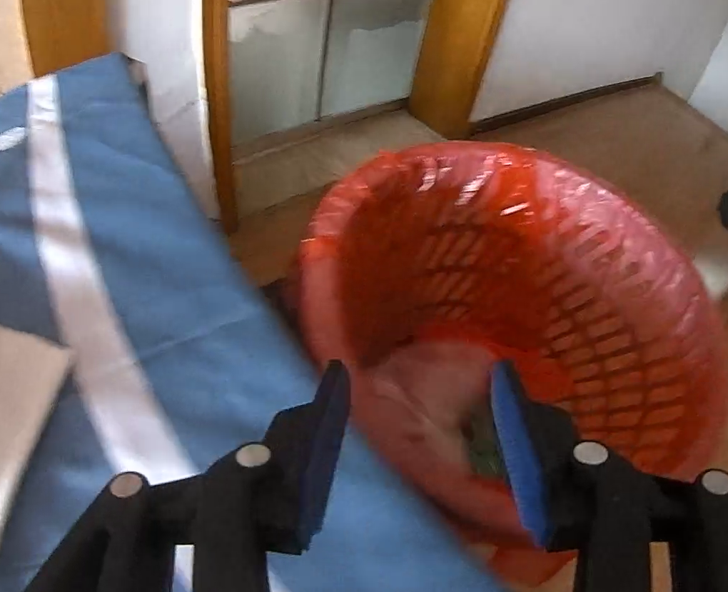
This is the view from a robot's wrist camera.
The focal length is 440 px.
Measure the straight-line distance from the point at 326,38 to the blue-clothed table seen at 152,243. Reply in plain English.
It comes to 1.329 metres.
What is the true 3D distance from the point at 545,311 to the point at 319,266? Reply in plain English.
Roughly 0.258 metres in a straight line.
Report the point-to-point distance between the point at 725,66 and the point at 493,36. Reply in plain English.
That's roughly 4.216 metres.
